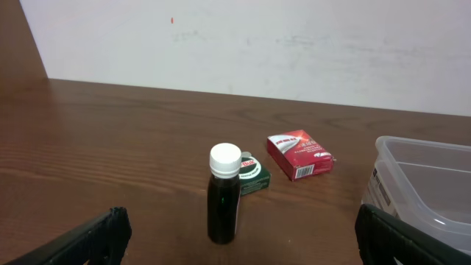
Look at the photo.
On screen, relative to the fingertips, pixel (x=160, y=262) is lower.
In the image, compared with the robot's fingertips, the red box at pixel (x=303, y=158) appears higher.
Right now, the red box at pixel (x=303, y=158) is 27 centimeters from the gripper tips.
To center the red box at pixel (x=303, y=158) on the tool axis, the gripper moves 10 centimeters right and 12 centimeters down.
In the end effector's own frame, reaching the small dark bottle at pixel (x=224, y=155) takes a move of 1 centimeter left, 4 centimeters down and 11 centimeters forward.
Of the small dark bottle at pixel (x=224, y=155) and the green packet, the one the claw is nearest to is the small dark bottle.
